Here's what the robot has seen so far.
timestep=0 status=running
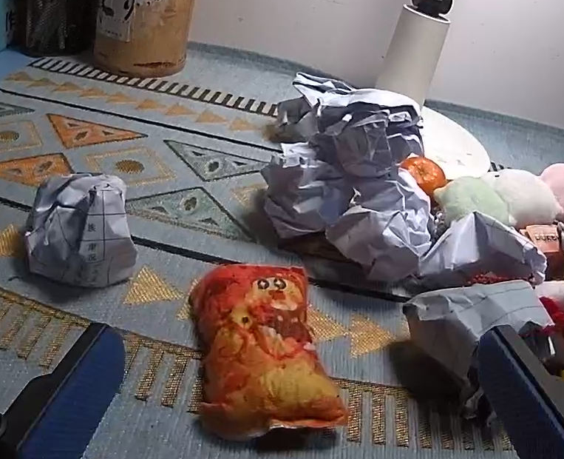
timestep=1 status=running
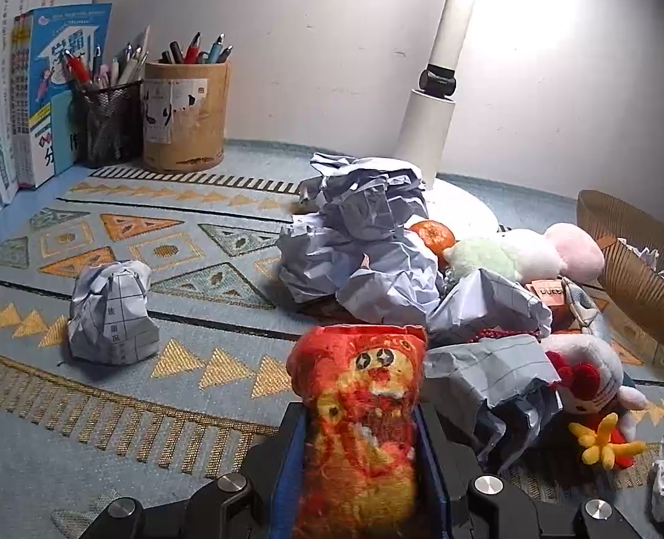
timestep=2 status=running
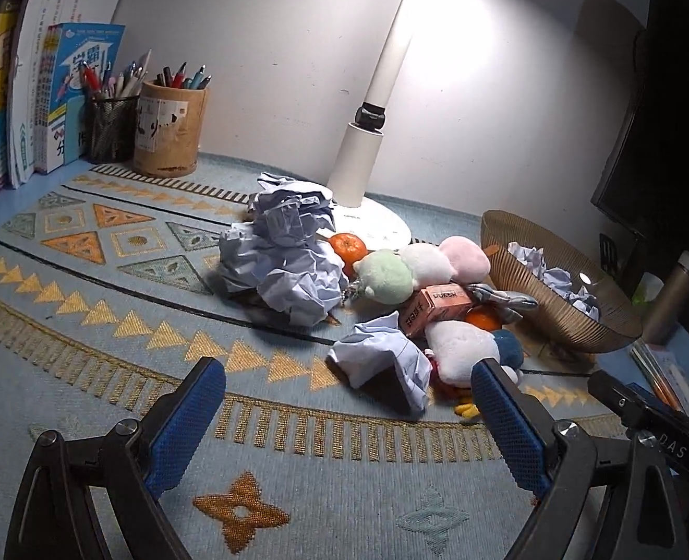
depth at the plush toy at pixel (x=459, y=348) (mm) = 212
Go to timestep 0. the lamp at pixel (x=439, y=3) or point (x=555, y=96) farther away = point (x=555, y=96)
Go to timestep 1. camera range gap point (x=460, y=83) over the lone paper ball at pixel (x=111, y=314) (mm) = 233
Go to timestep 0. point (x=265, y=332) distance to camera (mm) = 175
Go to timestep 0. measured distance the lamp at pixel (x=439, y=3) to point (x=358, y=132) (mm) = 217
